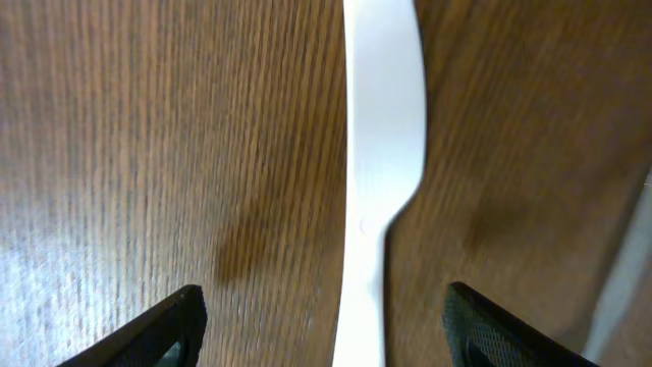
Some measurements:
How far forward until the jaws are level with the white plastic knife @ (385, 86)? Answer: 2.3 centimetres.
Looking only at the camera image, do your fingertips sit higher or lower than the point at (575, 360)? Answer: Higher.
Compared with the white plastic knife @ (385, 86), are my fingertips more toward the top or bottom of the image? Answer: Bottom.
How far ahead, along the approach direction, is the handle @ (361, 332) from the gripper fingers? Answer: 1.1 centimetres.
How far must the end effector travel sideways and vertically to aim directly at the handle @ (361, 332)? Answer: Right by 1.3 centimetres / down by 2.6 centimetres.
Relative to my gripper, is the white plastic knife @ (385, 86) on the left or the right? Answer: Right.
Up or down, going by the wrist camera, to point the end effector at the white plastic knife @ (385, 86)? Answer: Up.
